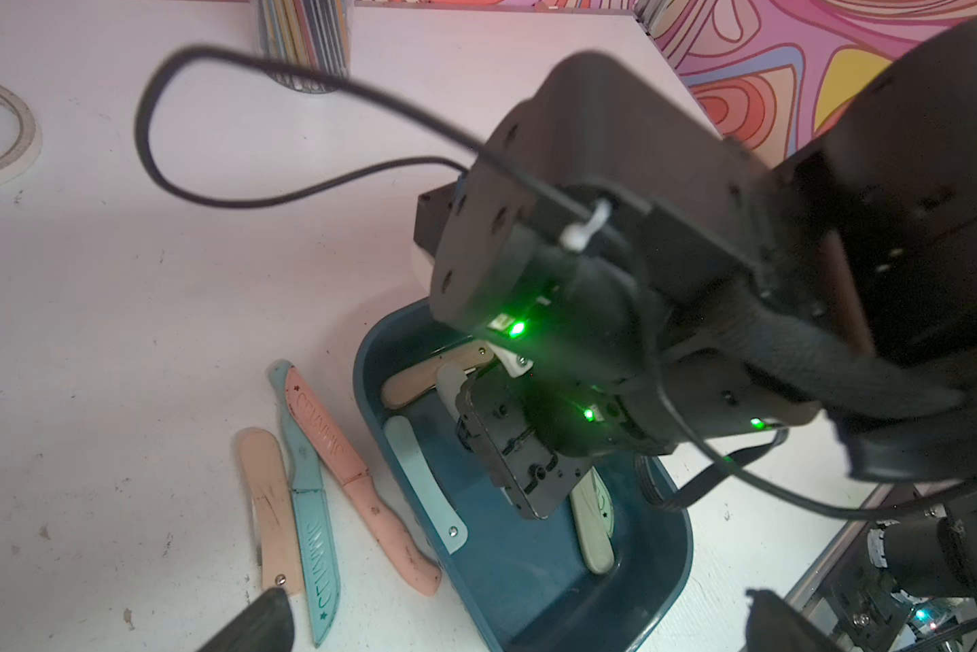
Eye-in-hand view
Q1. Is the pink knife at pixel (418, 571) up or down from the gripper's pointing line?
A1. In the tool frame, pointing straight at the pink knife at pixel (418, 571) requires the gripper to move down.

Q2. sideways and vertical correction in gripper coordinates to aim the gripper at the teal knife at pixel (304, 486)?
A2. It's 0.130 m to the left and 0.110 m down.

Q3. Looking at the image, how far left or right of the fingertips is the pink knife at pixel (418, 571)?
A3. I'd say 0.060 m to the left.

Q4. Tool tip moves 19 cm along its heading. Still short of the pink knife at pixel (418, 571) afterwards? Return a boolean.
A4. false

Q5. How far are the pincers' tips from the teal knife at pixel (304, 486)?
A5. About 0.233 m straight-line.

